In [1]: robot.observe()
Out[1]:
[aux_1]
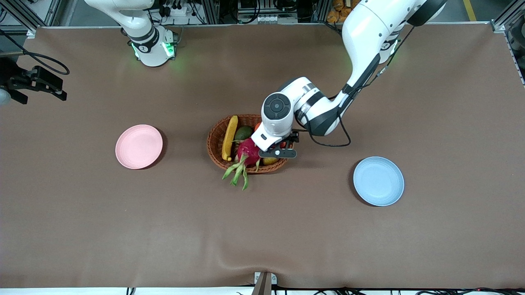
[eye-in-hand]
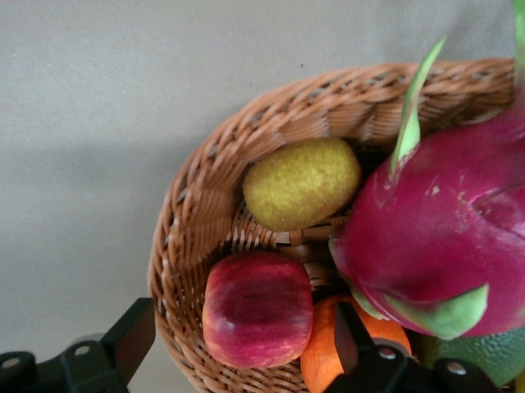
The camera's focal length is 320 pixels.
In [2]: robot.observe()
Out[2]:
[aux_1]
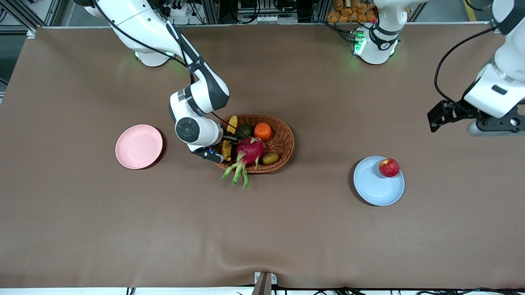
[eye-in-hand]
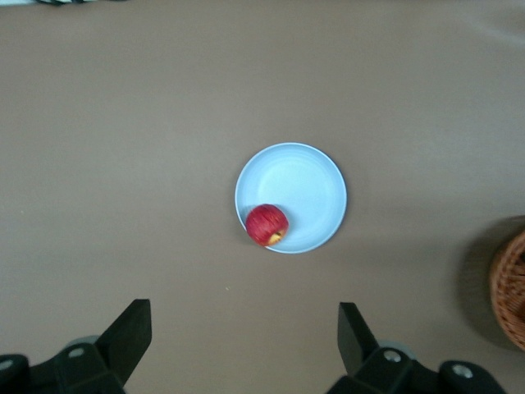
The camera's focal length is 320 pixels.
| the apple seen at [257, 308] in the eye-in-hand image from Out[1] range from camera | 17.0 cm |
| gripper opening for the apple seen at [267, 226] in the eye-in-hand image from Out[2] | 6.7 cm |
